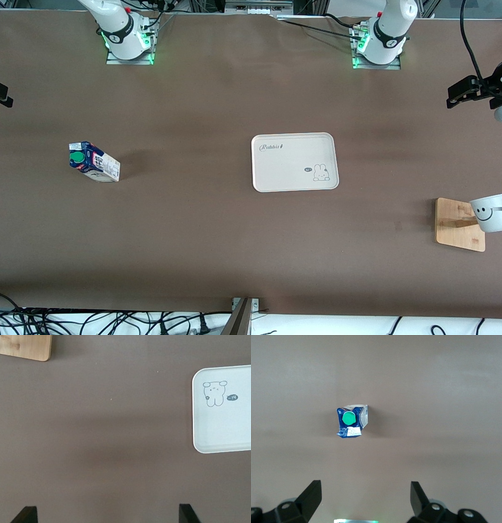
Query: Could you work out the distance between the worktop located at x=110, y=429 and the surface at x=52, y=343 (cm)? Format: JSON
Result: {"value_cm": 25.4}
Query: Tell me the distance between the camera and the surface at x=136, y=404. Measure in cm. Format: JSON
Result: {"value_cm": 60.2}
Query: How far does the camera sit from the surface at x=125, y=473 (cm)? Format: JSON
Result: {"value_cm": 65.5}
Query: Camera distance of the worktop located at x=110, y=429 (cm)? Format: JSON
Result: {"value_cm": 62.0}
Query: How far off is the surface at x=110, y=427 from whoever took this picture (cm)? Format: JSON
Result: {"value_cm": 61.9}
